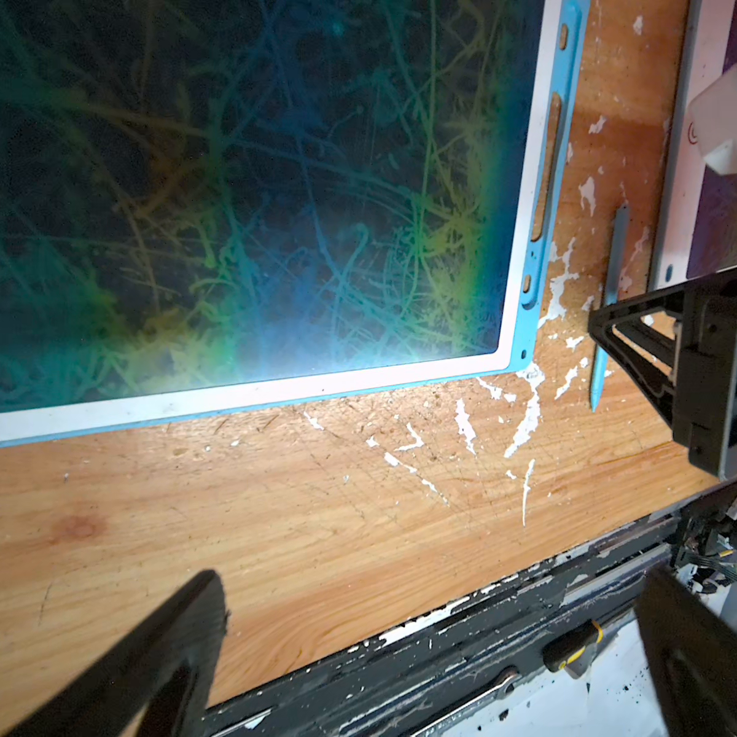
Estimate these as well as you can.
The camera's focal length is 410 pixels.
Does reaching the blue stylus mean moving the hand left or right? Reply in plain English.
right
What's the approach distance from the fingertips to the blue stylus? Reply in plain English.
About 0.176 metres, forward only.
